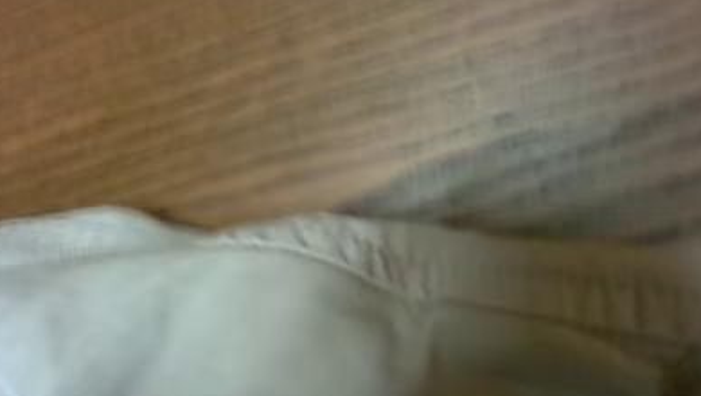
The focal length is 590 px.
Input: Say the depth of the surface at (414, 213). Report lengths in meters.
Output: 0.128 meters
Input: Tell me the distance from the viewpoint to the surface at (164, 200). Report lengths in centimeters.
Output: 14.5 centimeters
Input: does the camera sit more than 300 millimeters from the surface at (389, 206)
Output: No
